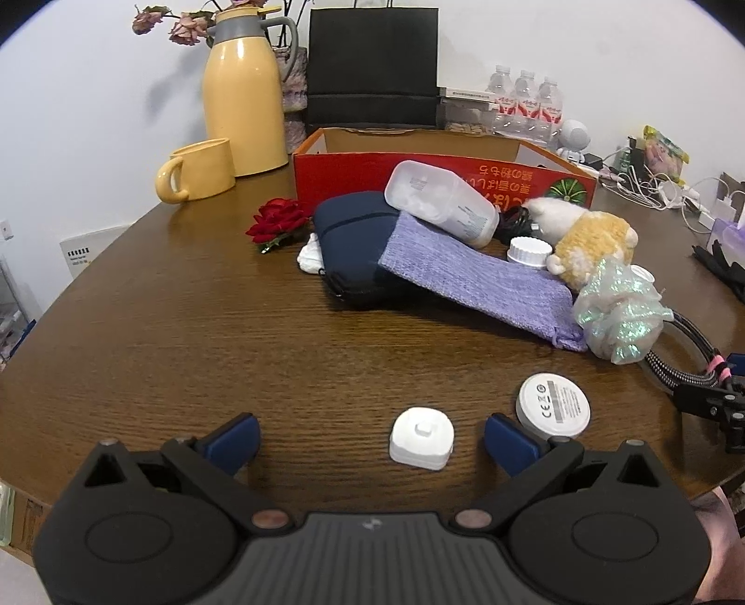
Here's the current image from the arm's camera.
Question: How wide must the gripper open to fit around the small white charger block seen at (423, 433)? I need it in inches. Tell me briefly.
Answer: About 1.0 in, judging by the image.

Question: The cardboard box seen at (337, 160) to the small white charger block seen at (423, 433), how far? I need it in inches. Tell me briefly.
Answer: Roughly 10.3 in in a straight line.

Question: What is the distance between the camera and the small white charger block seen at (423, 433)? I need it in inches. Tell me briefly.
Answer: Close to 5.7 in.

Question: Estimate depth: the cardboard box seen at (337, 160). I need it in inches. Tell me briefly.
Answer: Its depth is about 11.6 in.

